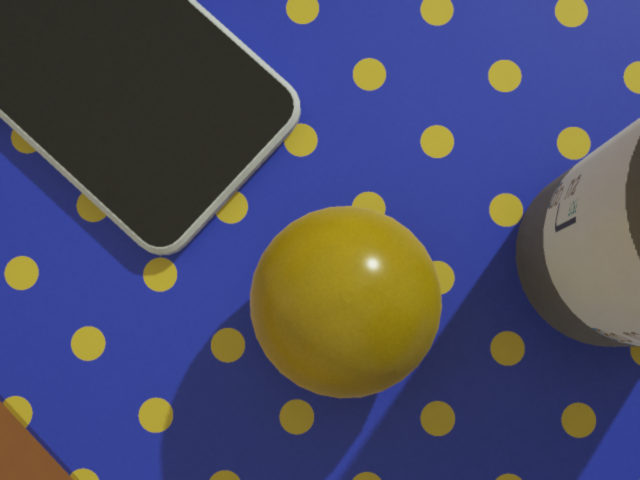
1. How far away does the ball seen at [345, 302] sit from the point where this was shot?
~259 mm.
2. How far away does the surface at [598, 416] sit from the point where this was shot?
~312 mm.
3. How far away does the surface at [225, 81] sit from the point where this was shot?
~316 mm.
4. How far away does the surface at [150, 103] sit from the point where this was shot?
~315 mm.
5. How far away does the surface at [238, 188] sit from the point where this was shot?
~318 mm.
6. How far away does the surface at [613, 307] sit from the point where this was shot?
~238 mm.
